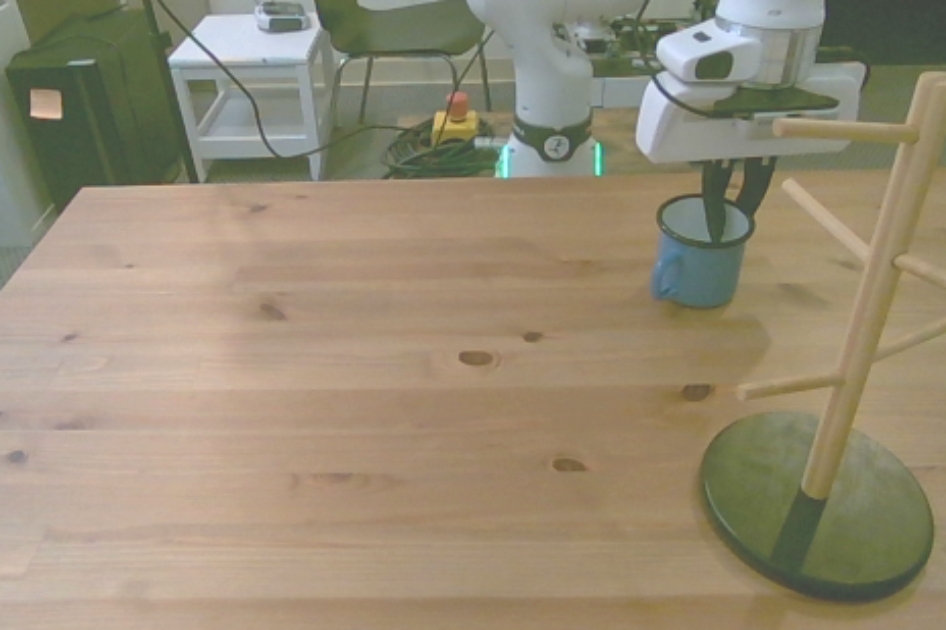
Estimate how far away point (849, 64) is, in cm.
70.3
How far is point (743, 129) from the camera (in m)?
0.71
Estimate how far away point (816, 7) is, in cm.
63.7
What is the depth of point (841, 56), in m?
0.70
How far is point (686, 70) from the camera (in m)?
0.66
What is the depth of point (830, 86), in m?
0.70
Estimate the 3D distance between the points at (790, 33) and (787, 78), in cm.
3.9
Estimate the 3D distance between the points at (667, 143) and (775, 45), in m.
0.12
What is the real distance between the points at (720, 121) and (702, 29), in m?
0.08
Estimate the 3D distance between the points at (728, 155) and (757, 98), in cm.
5.8
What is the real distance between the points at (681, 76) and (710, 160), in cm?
10.2
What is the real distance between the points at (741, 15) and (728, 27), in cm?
1.5
